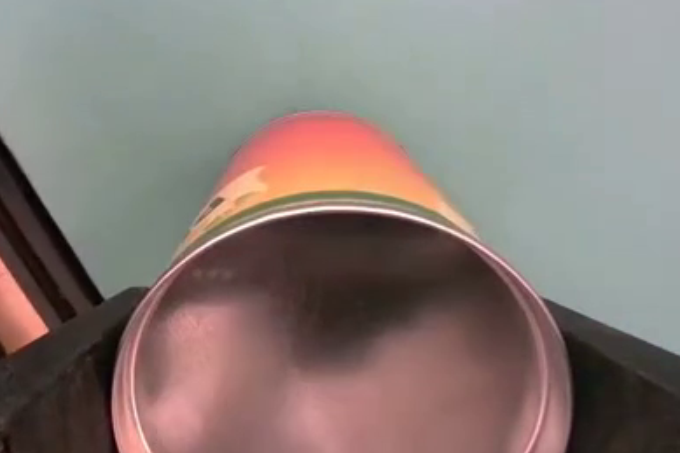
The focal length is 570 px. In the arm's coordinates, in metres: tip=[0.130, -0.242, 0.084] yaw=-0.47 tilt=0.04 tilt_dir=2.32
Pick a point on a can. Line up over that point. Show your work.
Can: pixel (341, 338)
Spot straight below the gripper: (326, 312)
Offset right in the picture ≈ 0.002 m
Offset up in the picture ≈ 0.003 m
Picture right, in the arm's axes = (cos(yaw), sin(yaw)) = (cos(-0.47), sin(-0.47)) = (0.892, -0.453)
Picture up, in the arm's axes = (-sin(yaw), cos(yaw)) = (0.453, 0.892)
Move = offset right × picture right + offset up × picture up = 0.002 × (0.892, -0.453) + 0.003 × (0.453, 0.892) = (0.003, 0.002) m
Target = tip + move = (0.130, -0.242) + (0.003, 0.002) = (0.133, -0.240) m
Distance to move = √(0.003² + 0.002²) = 0.004 m
Already lined up (within 0.02 m)? 0.004 < 0.02, so yes
